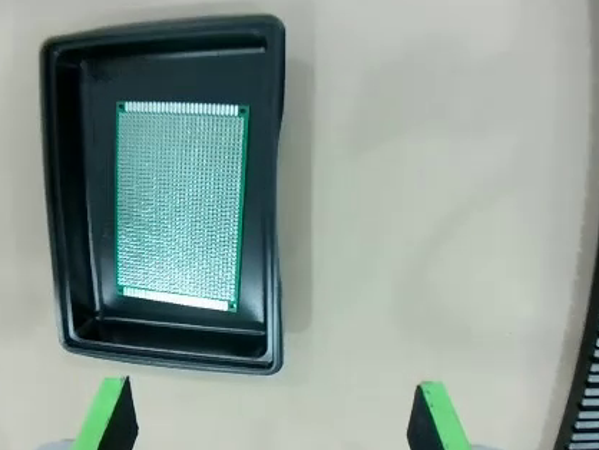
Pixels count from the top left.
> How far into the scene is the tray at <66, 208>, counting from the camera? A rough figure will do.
~28 cm
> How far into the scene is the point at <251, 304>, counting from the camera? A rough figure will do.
~30 cm
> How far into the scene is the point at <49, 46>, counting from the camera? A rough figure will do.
~25 cm
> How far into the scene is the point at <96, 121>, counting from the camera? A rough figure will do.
~29 cm
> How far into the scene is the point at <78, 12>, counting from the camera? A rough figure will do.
~28 cm
